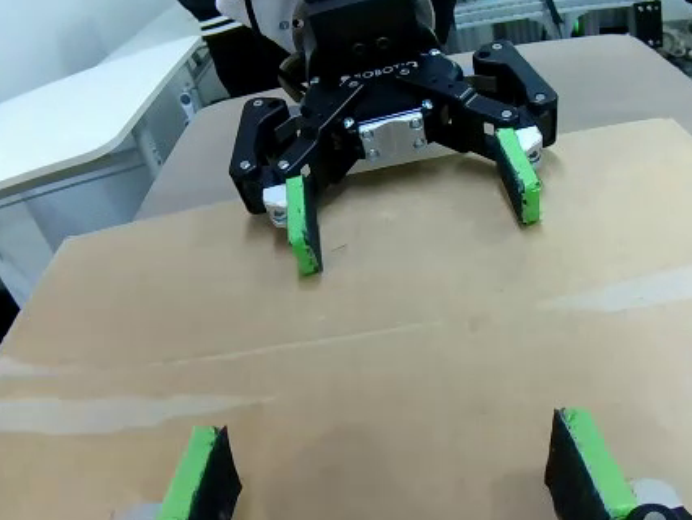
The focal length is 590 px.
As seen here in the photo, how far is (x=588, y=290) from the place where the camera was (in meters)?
0.193

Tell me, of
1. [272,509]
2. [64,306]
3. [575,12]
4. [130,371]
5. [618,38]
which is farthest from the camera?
[575,12]

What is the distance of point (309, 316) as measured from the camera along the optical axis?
21.6 centimetres

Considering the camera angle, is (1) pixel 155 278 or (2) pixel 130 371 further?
(1) pixel 155 278

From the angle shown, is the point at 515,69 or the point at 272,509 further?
the point at 515,69

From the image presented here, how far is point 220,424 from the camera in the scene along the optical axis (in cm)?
18.2

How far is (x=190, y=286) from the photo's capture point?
0.818 ft

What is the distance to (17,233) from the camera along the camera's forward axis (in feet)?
4.998

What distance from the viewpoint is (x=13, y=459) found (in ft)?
0.604

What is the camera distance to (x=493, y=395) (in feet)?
0.527

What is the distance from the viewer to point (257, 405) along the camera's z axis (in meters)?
0.186

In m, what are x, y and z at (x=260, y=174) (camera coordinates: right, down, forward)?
(-0.038, -0.038, 0.256)

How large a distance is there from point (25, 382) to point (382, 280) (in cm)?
15.3

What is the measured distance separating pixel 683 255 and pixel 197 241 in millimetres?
214

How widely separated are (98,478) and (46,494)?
0.020 m

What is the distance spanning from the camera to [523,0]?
1404mm

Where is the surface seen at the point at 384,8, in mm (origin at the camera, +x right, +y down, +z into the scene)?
(17, -113, 248)

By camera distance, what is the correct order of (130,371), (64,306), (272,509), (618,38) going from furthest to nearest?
1. (618,38)
2. (64,306)
3. (130,371)
4. (272,509)

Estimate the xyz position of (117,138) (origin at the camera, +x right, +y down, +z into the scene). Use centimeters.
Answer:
(-32.1, -17.0, 77.6)

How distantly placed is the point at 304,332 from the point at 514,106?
0.144 metres

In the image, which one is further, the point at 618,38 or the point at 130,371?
the point at 618,38

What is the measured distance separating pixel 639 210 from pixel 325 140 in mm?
139
